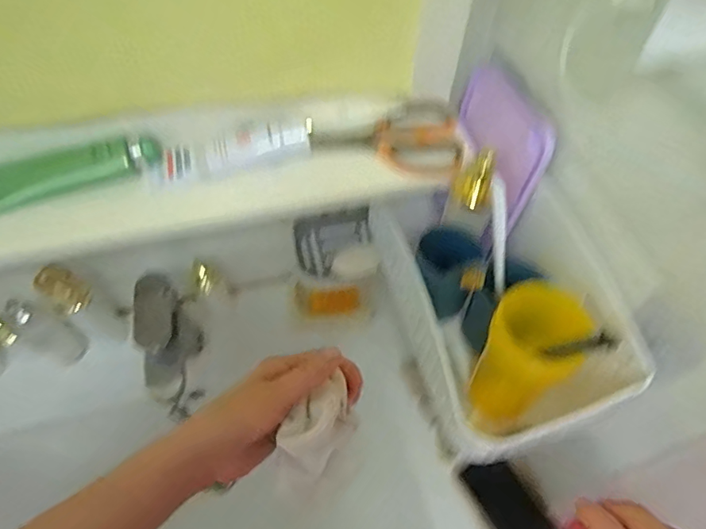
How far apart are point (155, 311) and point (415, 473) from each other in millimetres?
383

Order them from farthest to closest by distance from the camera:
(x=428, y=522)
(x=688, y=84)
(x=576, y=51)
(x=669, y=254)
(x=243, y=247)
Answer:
(x=243, y=247)
(x=428, y=522)
(x=576, y=51)
(x=669, y=254)
(x=688, y=84)

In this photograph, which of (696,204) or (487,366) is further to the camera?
(487,366)

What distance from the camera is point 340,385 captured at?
1.160 feet

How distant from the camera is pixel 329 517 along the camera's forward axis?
63.6 centimetres

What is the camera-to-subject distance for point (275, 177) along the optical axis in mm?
478

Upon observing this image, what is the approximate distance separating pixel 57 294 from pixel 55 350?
0.138 m

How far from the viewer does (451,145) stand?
511 mm

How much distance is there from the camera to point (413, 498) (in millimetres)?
617

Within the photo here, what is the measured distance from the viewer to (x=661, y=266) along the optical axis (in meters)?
0.341

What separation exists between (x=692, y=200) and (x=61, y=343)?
0.713m

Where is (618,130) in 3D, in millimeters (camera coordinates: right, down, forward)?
(187, -95, 339)

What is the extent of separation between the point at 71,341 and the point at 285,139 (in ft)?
1.434

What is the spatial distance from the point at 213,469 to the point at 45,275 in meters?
0.358

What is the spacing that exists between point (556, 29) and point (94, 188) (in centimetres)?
42.7

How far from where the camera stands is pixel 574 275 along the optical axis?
43.2 centimetres

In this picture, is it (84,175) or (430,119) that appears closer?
(84,175)

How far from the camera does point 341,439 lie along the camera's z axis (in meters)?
0.352

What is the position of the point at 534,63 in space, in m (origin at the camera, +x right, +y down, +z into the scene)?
(0.157, -0.175, 0.417)

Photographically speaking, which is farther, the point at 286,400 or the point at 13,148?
the point at 13,148

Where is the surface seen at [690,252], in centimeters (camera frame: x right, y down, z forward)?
(22.2, -0.8, 31.8)

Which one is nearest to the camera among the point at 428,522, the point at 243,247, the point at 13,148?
the point at 13,148

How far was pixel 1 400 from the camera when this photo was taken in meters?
0.658
